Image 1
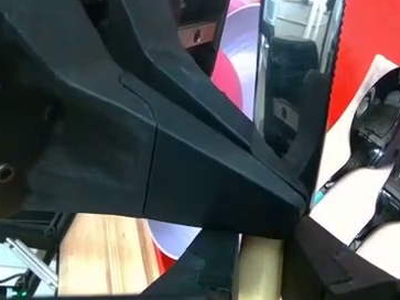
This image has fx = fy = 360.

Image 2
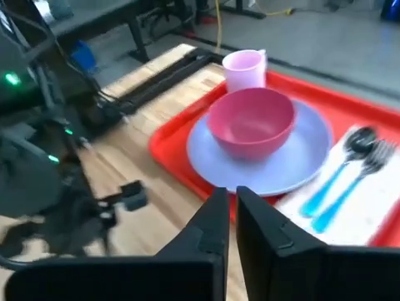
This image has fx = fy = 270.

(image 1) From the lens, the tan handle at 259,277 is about 0.084 meters away.
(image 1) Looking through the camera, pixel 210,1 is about 0.157 meters away.
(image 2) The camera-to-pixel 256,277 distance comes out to 0.073 meters.
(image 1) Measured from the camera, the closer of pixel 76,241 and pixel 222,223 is pixel 222,223.
